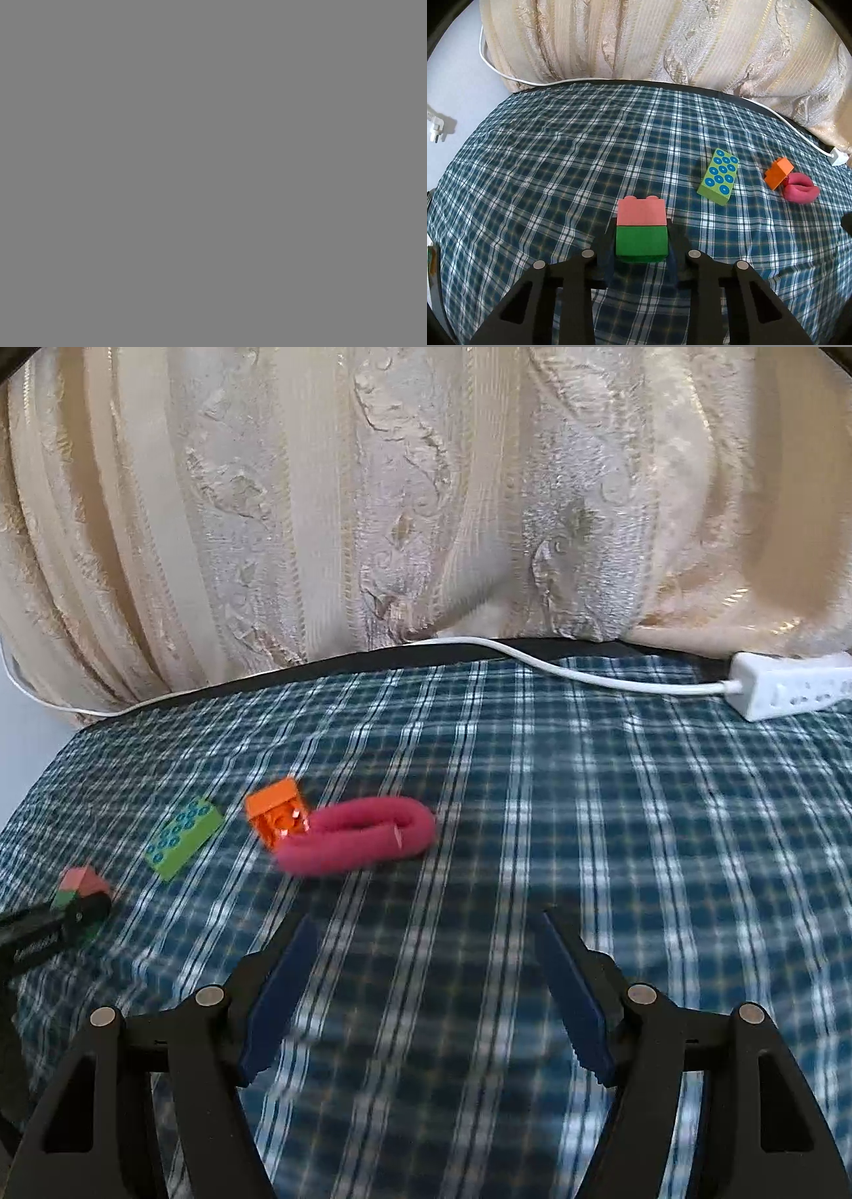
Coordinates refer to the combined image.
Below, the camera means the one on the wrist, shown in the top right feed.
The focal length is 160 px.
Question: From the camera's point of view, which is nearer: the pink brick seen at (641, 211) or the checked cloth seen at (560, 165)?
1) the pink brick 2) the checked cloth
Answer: 1) the pink brick

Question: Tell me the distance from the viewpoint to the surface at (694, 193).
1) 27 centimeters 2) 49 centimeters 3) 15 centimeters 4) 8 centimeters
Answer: 3) 15 centimeters

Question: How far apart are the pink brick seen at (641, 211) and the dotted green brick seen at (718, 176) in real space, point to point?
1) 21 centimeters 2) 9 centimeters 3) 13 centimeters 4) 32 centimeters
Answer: 2) 9 centimeters

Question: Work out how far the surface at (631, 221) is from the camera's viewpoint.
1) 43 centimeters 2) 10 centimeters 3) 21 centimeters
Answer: 2) 10 centimeters

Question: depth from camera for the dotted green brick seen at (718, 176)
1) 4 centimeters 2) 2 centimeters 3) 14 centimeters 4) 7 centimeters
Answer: 3) 14 centimeters

